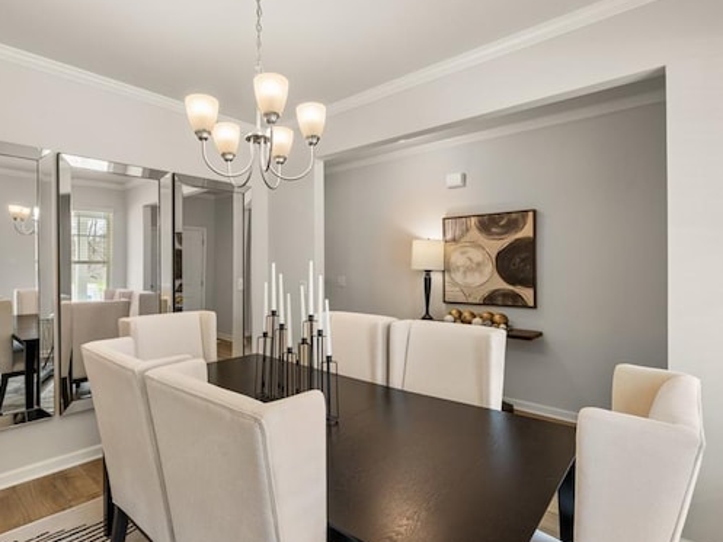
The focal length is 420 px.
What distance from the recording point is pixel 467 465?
48.6 inches

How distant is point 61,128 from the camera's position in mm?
2581

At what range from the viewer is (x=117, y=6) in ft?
6.51

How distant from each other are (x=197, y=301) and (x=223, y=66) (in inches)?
69.7

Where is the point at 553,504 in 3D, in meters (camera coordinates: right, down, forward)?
(1.02, 1.25, 2.35)

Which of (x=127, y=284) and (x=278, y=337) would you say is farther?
(x=127, y=284)

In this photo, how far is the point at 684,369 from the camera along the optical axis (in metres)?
1.99

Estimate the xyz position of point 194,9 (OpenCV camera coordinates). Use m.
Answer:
(-0.84, -1.31, 2.04)

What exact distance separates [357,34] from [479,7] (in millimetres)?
648

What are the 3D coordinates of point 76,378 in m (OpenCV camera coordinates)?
(-1.88, 0.71, 2.66)

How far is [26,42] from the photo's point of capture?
228 centimetres

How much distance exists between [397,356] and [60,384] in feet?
7.13

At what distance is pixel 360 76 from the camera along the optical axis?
9.46 ft

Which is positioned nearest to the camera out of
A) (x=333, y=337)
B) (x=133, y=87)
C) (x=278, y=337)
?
(x=278, y=337)

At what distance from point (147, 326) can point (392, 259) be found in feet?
9.17

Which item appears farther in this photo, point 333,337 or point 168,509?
point 333,337

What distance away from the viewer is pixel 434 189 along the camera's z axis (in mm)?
4290

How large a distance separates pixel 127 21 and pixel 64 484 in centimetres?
265

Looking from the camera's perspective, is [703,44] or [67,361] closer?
[703,44]

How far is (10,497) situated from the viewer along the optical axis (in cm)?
224

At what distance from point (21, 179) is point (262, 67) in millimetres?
1630

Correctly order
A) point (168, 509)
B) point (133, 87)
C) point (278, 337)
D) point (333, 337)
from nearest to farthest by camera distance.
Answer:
point (168, 509) → point (278, 337) → point (333, 337) → point (133, 87)

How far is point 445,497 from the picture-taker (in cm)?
107
